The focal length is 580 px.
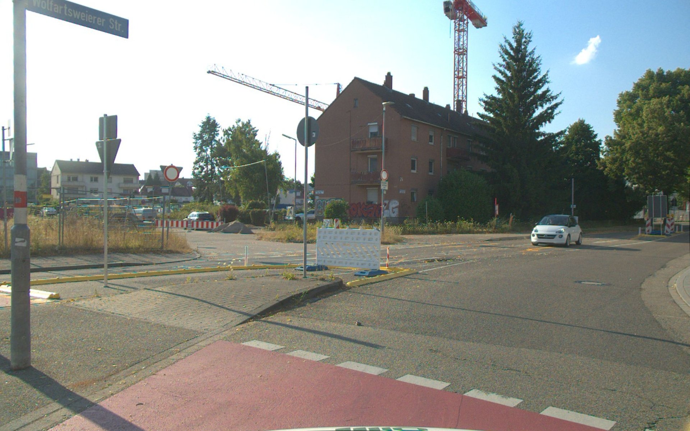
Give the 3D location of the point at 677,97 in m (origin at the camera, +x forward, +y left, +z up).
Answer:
(65.26, -36.76, 12.34)

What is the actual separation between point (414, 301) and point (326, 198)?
45.3 metres

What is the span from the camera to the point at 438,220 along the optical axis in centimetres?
4814

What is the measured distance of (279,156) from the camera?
234 ft

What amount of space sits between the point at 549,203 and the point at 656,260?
112 feet

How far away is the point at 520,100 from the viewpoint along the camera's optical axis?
2190 inches

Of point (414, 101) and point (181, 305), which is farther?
point (414, 101)

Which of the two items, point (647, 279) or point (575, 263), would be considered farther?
point (575, 263)

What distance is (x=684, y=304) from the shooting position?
33.6ft

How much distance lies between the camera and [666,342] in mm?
7078

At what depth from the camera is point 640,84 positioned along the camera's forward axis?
69.5 meters

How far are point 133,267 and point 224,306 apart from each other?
8197 mm

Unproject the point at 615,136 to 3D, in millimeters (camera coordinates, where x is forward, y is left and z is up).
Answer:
(59875, -27307, 7464)

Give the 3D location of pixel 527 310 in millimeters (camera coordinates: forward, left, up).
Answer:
(9043, -2757, -1467)

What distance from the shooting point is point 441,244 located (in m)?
28.6

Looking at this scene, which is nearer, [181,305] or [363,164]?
[181,305]

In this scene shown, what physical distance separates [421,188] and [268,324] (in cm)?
4703

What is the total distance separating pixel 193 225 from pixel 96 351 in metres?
43.1

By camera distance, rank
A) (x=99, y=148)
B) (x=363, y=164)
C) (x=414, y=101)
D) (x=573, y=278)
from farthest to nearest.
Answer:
1. (x=414, y=101)
2. (x=363, y=164)
3. (x=573, y=278)
4. (x=99, y=148)

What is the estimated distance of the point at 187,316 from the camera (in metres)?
8.17

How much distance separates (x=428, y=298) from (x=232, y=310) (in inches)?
141

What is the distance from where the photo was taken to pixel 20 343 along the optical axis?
6.22 m

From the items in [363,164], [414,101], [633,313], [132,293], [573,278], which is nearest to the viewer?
[633,313]
